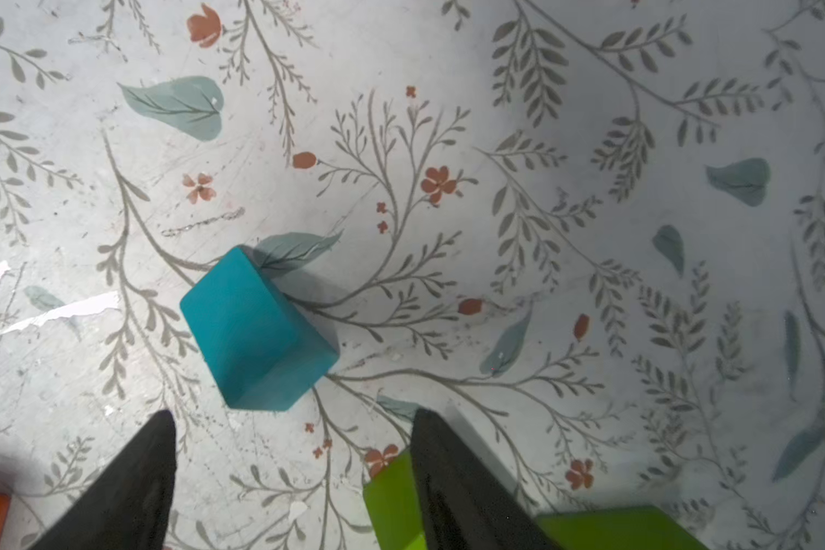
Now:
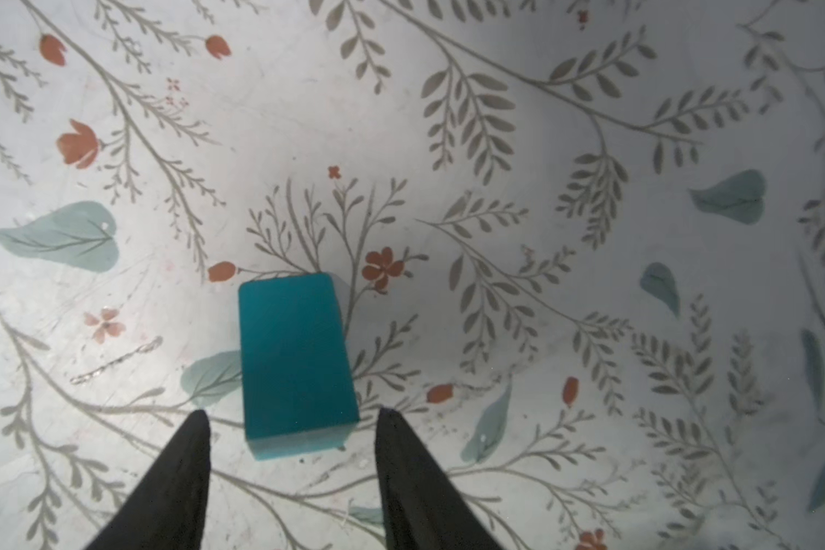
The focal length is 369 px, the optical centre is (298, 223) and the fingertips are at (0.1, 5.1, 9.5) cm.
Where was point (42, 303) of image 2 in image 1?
[151, 159]
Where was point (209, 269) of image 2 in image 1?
[294, 156]
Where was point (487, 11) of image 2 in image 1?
out of view
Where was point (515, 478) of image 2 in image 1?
[523, 397]
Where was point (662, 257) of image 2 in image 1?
[674, 221]
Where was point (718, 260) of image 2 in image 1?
[721, 233]
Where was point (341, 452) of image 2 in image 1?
[379, 343]
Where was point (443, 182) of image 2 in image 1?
[499, 118]
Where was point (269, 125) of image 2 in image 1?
[364, 40]
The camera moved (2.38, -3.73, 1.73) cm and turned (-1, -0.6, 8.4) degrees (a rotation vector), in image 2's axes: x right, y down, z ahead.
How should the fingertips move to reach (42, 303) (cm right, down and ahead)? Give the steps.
Same point in image 1: (151, 159)
Lens distortion: small
Corrected for the turn = (151, 159) rotated by (1, 0.6, -8.4) degrees = (147, 175)
Shift in y = 175 − 303 = -128 px
Pixels from centre = 175 − 223 = -48 px
Depth = (focal length × move down − pixels from centre × move ahead) / shift = (369 × (-3.73) − (-48) × 1.73) / (-128) = (-1376.37 − (-83.04)) / (-128) = -1293.33 / (-128) = 10.1 cm
Right of the camera = (x − centre x) × depth / focal length = (42 − 298) × 10.1 / 369 = -7.0 cm
Down from the camera = (y − centre y) × depth / focal length = (303 − 223) × 10.1 / 369 = 2.2 cm
From the fingertips = (right, down, depth) − fingertips = (-7.0, 2.2, 10.1) − (0.1, 5.1, 9.5) = (-7.1, -2.9, 0.6) cm
Between the fingers? no
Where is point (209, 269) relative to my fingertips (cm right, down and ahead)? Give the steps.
Same point in image 1: (294, 156)
Lens distortion: small
Corrected for the turn = (294, 156) rotated by (1, 0.6, -8.4) degrees = (288, 150)
Shift in y = 150 − 269 = -119 px
Pixels from centre = 150 − 223 = -73 px
Depth = (focal length × move down − pixels from centre × move ahead) / shift = (369 × (-3.73) − (-73) × 1.73) / (-119) = (-1376.37 − (-126.29)) / (-119) = -1250.08 / (-119) = 10.5 cm
Right of the camera = (x − centre x) × depth / focal length = (209 − 298) × 10.5 / 369 = -2.5 cm
Down from the camera = (y − centre y) × depth / focal length = (269 − 223) × 10.5 / 369 = 1.3 cm
From the fingertips = (right, down, depth) − fingertips = (-2.5, 1.3, 10.5) − (0.1, 5.1, 9.5) = (-2.6, -3.8, 1.0) cm
Between the fingers? no
